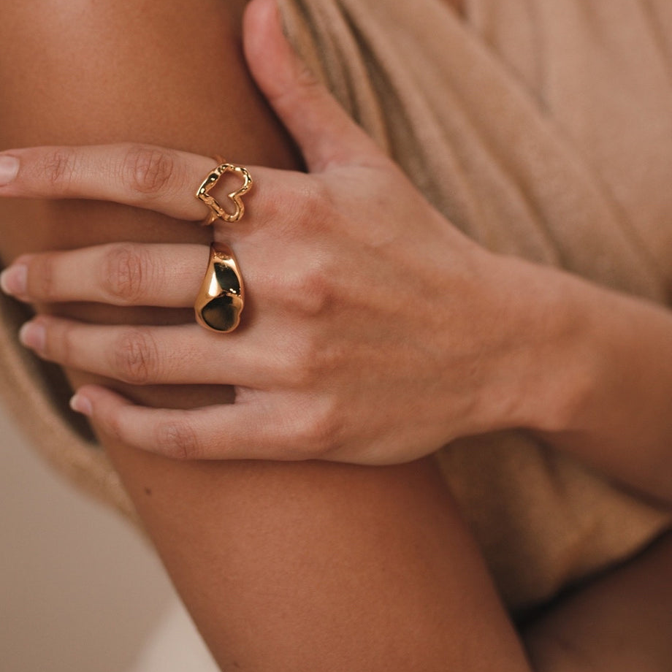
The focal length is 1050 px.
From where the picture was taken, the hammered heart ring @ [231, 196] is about 27.7 cm away.
